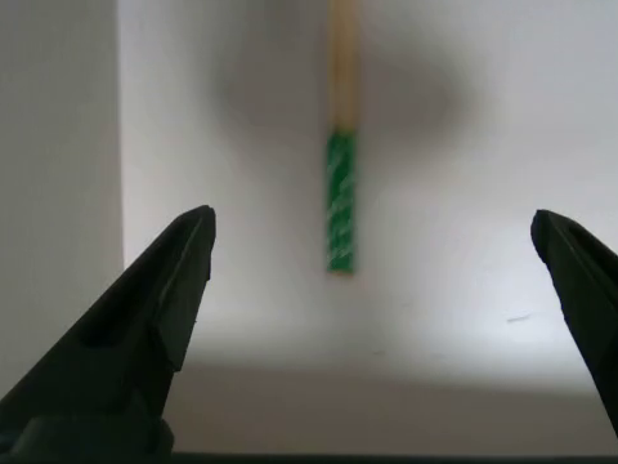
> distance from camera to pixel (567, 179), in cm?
Around 20.2 cm
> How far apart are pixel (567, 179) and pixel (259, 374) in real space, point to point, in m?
Around 0.198 m
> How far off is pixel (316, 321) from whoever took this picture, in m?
Around 0.238 m
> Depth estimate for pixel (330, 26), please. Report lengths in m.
Around 0.204 m
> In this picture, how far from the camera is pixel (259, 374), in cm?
Around 24.8 cm
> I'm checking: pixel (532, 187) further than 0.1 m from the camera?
Yep
